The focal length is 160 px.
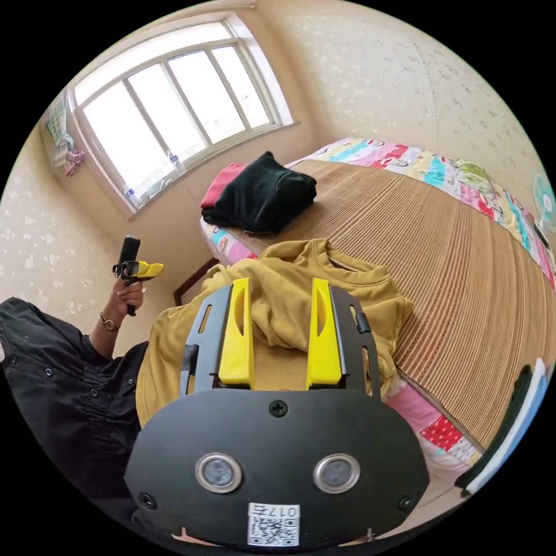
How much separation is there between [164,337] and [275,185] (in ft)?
1.867

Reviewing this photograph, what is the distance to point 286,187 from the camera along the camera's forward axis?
1.651ft

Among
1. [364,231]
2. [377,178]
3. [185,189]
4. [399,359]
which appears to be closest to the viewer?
[399,359]

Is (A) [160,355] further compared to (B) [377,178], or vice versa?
(B) [377,178]

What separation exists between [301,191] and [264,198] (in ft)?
0.505

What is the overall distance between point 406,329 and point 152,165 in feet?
6.402

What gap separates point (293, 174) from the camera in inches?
21.38

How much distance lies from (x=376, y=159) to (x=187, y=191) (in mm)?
1497

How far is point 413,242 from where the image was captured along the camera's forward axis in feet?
1.257

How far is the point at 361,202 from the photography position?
55.4cm

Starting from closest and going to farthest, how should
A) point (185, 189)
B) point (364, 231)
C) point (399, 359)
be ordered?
point (399, 359) < point (364, 231) < point (185, 189)

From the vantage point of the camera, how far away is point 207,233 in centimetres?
82.8

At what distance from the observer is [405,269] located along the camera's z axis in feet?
1.152

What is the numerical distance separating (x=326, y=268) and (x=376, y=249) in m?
0.170

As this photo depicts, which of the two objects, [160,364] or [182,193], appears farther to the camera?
[182,193]

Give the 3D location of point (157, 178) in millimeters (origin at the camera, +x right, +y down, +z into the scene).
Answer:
(-1102, -952, 1055)

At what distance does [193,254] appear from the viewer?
151.4 cm

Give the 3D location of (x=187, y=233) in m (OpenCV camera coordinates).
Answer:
(-0.867, -0.468, 1.368)

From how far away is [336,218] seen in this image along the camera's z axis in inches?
21.42

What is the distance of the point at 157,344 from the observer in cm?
32.7

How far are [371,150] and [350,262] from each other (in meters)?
1.255

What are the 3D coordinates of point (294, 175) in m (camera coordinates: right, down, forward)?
(0.063, -0.407, 0.539)

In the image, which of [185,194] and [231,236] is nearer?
[231,236]
